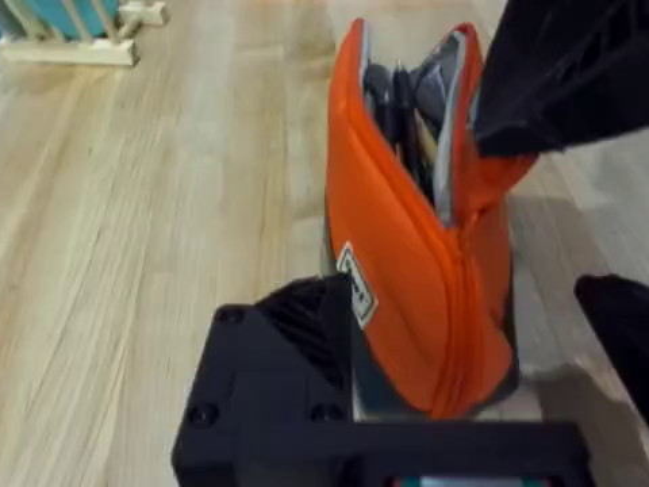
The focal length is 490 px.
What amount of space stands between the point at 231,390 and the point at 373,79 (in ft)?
0.794

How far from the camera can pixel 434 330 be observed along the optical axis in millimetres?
189

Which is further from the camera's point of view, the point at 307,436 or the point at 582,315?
the point at 582,315

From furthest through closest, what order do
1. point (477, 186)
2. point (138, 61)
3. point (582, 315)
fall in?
point (138, 61) > point (582, 315) > point (477, 186)

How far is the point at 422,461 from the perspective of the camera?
11.0 cm

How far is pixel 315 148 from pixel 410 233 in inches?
7.37

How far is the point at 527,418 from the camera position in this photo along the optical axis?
0.230 metres

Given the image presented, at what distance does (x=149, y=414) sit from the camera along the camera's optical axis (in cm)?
25.0

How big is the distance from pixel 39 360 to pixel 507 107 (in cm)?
26.7

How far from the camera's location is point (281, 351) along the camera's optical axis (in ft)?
0.523

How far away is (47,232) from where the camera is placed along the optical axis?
332 millimetres

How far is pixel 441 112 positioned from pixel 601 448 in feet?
0.682

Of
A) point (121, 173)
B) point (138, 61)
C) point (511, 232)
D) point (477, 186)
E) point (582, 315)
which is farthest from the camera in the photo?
point (138, 61)

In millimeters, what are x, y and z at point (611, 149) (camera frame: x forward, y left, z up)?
(332, -200, 65)

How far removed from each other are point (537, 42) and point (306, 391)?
4.90 inches

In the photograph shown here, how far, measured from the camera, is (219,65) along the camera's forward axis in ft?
1.428

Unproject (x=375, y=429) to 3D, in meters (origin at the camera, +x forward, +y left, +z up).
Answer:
(0.118, -0.012, -0.045)

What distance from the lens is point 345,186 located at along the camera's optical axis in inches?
8.81

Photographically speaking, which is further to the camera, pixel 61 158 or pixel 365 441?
pixel 61 158

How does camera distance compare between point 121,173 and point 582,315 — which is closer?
point 582,315

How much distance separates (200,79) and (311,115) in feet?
0.363

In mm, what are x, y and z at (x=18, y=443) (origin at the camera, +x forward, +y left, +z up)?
(248, 149, -97)

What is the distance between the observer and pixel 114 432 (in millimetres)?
247
